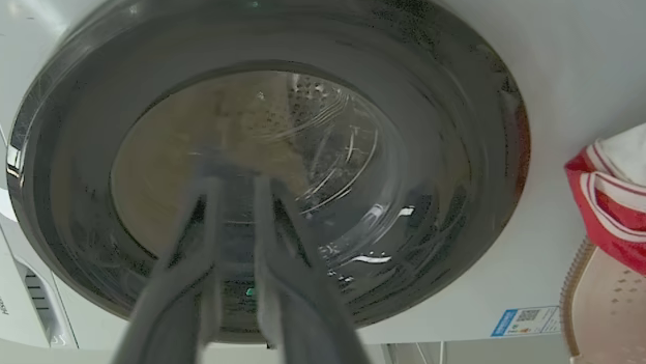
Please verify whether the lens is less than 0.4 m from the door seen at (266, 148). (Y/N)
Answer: N
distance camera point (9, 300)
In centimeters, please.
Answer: I'd say 59.6 cm.
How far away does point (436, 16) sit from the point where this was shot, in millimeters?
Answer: Point (436, 16) sits about 379 mm away.
